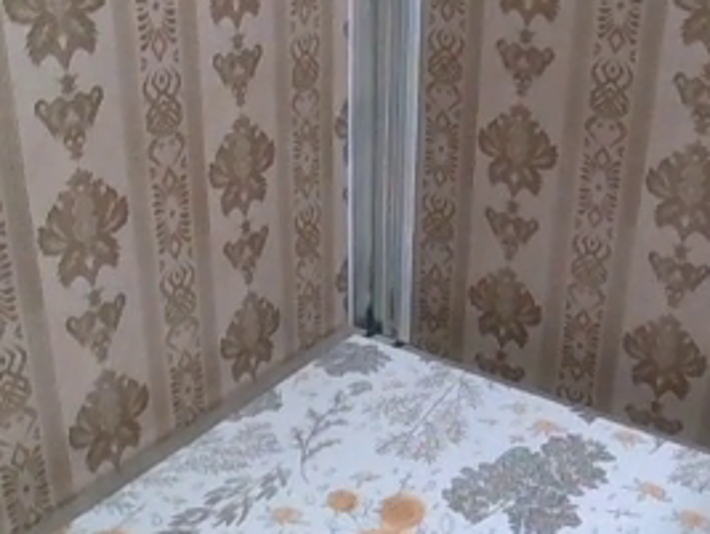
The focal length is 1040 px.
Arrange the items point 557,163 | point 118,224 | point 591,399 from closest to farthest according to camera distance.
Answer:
point 118,224
point 557,163
point 591,399

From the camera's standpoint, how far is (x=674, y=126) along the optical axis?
0.716m

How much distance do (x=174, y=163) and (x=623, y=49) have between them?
31.8 cm

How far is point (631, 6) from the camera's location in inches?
27.81

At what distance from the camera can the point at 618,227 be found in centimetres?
76.7

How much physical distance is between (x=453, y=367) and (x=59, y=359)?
0.976 feet

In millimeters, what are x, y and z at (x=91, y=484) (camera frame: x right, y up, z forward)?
(-167, -141, 683)

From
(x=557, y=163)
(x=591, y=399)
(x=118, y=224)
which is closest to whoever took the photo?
(x=118, y=224)

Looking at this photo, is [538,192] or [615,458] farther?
[538,192]

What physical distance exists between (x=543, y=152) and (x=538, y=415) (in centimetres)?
20.0

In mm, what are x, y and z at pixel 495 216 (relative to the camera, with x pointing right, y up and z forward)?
(115, 40, 830)

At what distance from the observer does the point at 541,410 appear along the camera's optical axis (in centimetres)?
75.2

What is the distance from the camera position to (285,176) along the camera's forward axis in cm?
79.5

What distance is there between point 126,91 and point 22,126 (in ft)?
0.247

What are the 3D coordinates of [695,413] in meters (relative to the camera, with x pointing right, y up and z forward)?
(0.265, -0.114, 0.780)

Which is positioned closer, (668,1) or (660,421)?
(668,1)

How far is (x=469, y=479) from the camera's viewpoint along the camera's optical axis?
0.674 meters

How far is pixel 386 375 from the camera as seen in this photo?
79.8 cm

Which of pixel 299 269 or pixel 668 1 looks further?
pixel 299 269

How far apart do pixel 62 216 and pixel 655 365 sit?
0.446 m

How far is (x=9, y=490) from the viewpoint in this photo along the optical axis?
649 mm

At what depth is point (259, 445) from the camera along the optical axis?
71.6 centimetres

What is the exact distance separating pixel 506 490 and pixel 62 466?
0.934ft
